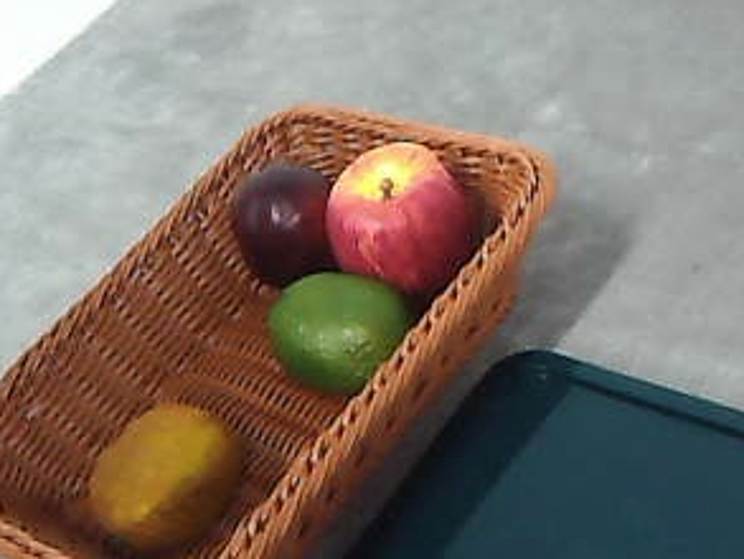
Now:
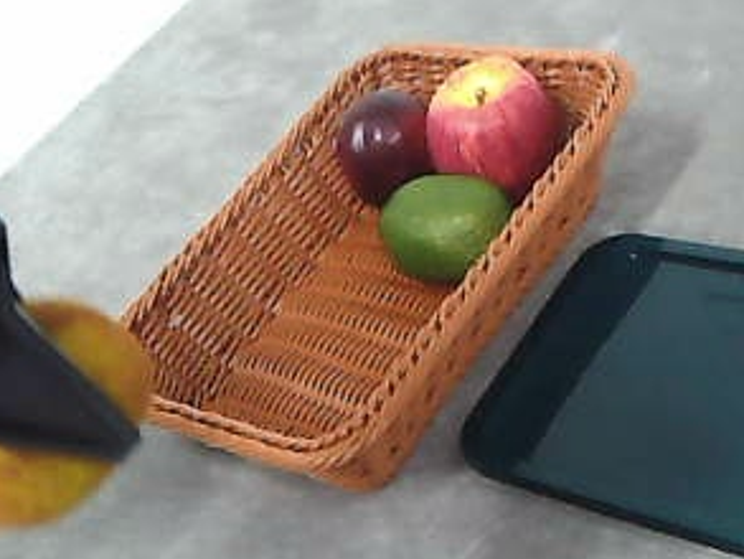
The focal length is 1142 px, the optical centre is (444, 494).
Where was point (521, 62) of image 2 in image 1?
[437, 147]
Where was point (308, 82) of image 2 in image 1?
[227, 118]
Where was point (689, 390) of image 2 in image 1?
[586, 552]
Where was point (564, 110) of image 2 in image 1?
[482, 204]
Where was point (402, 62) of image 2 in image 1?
[314, 125]
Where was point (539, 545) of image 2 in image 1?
out of view
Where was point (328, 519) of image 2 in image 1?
out of view
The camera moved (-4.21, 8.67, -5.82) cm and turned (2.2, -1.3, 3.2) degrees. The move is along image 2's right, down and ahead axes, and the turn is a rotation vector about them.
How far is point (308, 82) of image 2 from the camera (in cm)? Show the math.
Same point in image 1: (227, 118)
Lens distortion: small
With the camera's turn undone = (227, 118) rotated by (-2.2, 1.3, -3.2) degrees = (237, 179)
Parallax in y = 179 - 82 = 97 px
Pixels from centre = 179 - 494 = -315 px
Depth = (focal length × move down - pixels from centre × move ahead) / parallax = (1142 × 8.67 - (-315) × (-5.82)) / 97 = (9901.14 - 1833.3) / 97 = 8067.84 / 97 = 83.2 cm
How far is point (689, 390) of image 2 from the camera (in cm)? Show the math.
Same point in image 1: (586, 552)
Lens distortion: small
With the camera's turn undone = (586, 552) rotated by (-2.2, 1.3, -3.2) degrees = (617, 587)
Parallax in y = 587 - 390 = 197 px
Pixels from centre = 587 - 494 = 93 px
Depth = (focal length × move down - pixels from centre × move ahead) / parallax = (1142 × 8.67 - 93 × (-5.82)) / 197 = (9901.14 - (-541.26)) / 197 = 10442.4 / 197 = 53.0 cm
